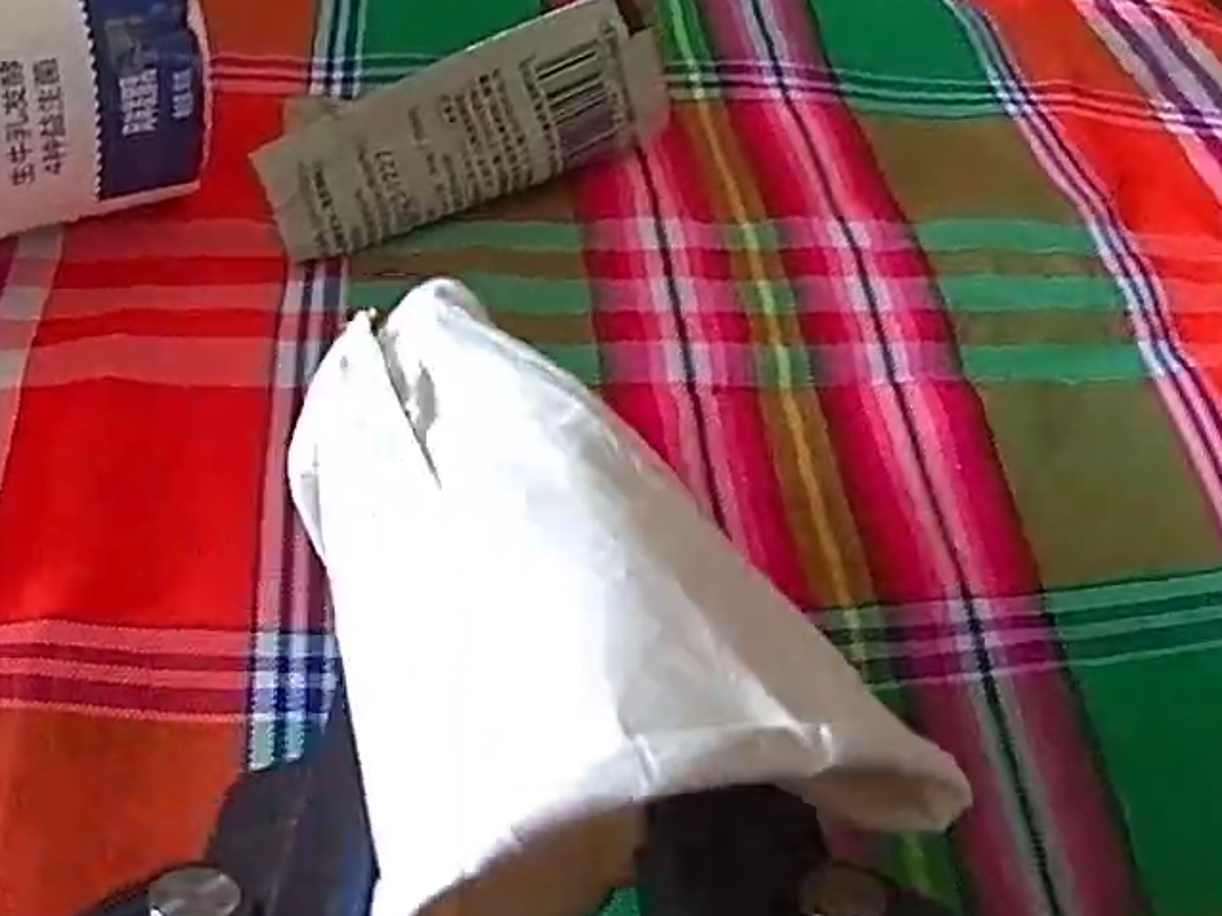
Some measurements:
Q1. Now find how far the tabletop located at (1098, 234) is from the flattened green carton located at (465, 155). I need it in mm. Just the number.
A1. 132

Q2. The crumpled white paper wrapper located at (568, 597) is how far from the camera? I need it in mm. Just the number.
A2. 92

Q3. Which of these is closer to the viewer: the tipped yogurt cup located at (31, 104) or the tabletop located at (1098, 234)?
A3. tipped yogurt cup

Q4. Is the flattened green carton located at (465, 155) small enough across to fit a 39 mm opening? Write 1 for yes and 0 for no.
A4. 1

Q5. The tipped yogurt cup located at (31, 104) is how far from the crumpled white paper wrapper located at (568, 597)? I need it in mm. Just the number.
A5. 124

